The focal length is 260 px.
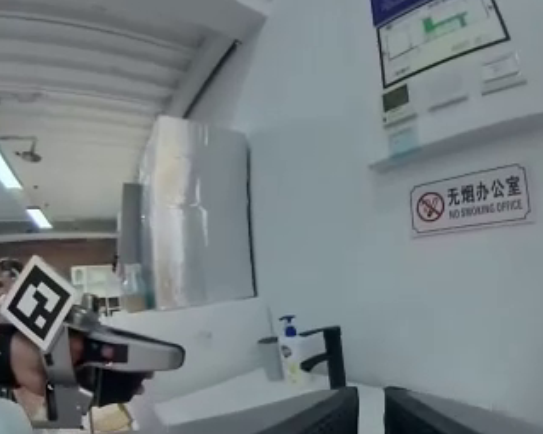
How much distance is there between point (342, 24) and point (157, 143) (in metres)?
0.742

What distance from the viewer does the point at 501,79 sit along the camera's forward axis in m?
0.324

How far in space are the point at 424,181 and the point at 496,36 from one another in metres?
0.347

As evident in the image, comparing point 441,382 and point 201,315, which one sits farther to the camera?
point 201,315

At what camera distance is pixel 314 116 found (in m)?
0.832

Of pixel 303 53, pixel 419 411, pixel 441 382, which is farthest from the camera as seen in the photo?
pixel 303 53

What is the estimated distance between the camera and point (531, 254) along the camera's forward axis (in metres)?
0.284

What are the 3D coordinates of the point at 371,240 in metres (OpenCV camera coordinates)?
(0.242, 0.056, 0.594)

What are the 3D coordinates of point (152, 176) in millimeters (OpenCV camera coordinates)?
(-423, -147, 954)

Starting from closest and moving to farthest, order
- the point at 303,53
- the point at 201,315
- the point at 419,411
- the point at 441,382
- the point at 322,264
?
the point at 419,411
the point at 441,382
the point at 322,264
the point at 201,315
the point at 303,53

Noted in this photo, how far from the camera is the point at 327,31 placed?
83.2 cm

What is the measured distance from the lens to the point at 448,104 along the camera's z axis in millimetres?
413

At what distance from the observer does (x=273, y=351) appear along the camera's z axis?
68.7cm

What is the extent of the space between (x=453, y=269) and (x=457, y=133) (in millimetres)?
276

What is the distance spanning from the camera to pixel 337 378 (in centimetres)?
51.7

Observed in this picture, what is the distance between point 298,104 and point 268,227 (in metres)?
0.453

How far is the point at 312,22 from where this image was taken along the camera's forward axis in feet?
3.006

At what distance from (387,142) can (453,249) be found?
0.284 m

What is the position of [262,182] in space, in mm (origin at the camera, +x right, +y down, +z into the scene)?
(-35, -132, 1046)

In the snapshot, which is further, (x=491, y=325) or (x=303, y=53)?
(x=303, y=53)

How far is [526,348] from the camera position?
258mm

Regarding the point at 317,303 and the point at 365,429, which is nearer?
the point at 365,429

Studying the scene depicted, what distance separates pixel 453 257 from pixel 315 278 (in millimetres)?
422
